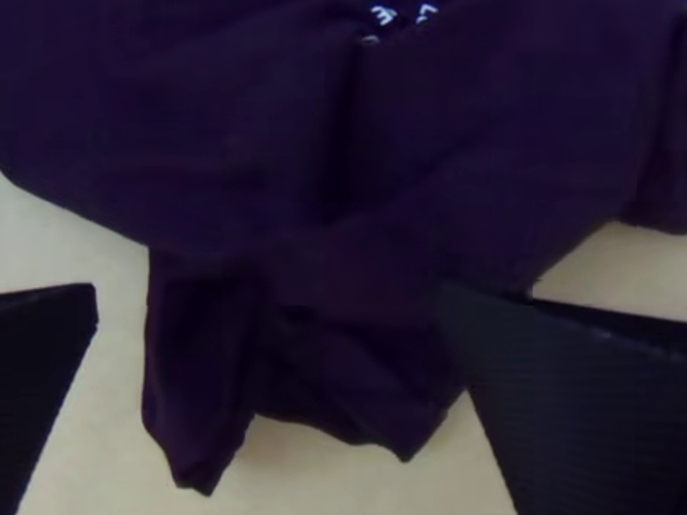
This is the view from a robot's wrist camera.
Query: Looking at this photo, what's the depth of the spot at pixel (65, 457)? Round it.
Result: 24 cm
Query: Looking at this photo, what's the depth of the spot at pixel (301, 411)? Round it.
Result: 21 cm
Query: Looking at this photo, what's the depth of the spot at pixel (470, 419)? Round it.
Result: 22 cm
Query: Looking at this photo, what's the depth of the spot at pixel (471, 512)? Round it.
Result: 22 cm
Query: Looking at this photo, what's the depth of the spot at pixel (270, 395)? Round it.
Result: 21 cm
